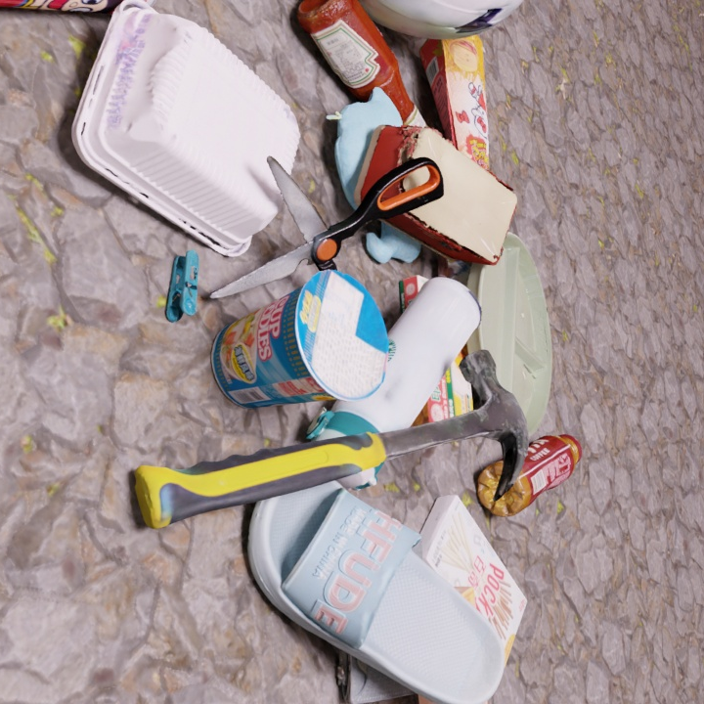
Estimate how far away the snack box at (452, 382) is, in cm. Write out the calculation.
Edges: (421, 275), (440, 420)
True span parallel to the image plane ≈ 14.8 cm
Apparent span = √((440 - 421)² + (420 - 275)²) = 146 px
Focal length ≈ 900 px
Distance = focal length · true span / apparent span = 900 · 14.8 / 146 = 91.2 cm
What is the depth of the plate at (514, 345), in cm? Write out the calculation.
Edges: (525, 245), (529, 431)
True span parallel to the image plane ≈ 20.9 cm
Apparent span = √((529 - 525)² + (431 - 245)²) = 186 px
Distance = focal length · true span / apparent span = 900 · 20.9 / 186 = 101.1 cm
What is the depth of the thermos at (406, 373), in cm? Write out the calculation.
Edges: (468, 288), (341, 482)
True span parallel to the image plane ≈ 20.5 cm
Apparent span = √((468 - 341)² + (482 - 288)²) = 232 px
Distance = focal length · true span / apparent span = 900 · 20.5 / 232 = 79.5 cm
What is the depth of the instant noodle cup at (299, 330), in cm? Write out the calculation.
Edges: (213, 344), (390, 344)
True span parallel to the image plane ≈ 13.4 cm
Apparent span = 390 - 213 = 177 px
Distance = focal length · true span / apparent span = 900 · 13.4 / 177 = 68.1 cm
